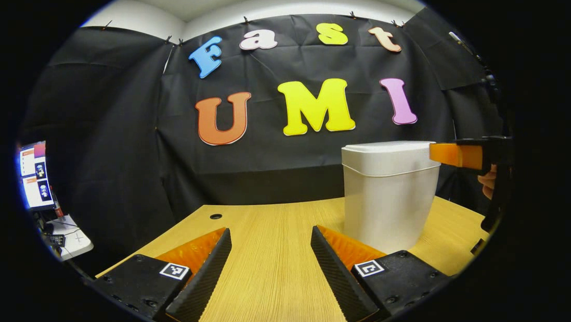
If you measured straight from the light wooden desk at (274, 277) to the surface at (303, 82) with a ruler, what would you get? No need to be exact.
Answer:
Approximately 844 millimetres.
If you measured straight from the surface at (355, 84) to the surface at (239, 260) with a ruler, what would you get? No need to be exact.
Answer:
Approximately 922 millimetres.
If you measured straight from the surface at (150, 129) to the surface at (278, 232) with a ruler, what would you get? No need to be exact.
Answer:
Approximately 788 millimetres.
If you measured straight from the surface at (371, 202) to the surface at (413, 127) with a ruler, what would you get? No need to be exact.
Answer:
Approximately 745 millimetres.
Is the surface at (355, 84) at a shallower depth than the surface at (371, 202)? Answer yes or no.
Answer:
No
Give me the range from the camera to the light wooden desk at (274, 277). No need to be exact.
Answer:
Approximately 261 millimetres.
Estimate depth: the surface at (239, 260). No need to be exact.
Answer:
320 millimetres from the camera.
